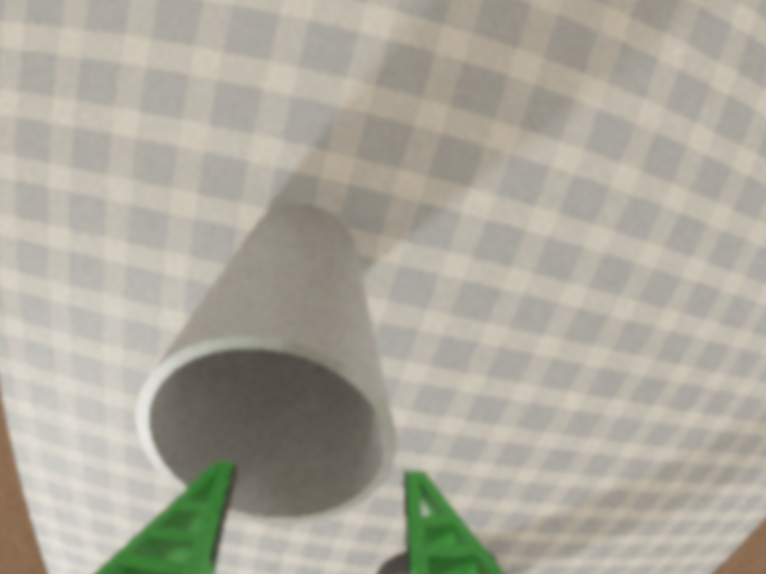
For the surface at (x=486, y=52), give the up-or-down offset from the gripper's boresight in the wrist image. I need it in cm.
Up by 9.0 cm
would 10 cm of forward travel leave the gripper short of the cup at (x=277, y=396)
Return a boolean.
False
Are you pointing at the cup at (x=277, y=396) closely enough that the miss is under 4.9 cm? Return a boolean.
True
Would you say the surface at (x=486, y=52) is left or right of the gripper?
Right
